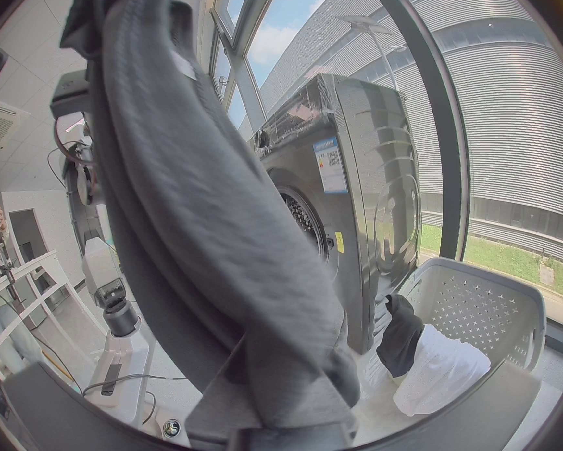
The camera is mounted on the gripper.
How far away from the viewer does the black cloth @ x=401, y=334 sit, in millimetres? 254
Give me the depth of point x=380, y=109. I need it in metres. 0.321
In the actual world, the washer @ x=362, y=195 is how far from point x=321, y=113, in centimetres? 18.3
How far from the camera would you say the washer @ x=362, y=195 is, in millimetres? 337
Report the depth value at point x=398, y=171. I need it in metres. 0.380
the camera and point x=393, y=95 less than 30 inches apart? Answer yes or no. Yes.
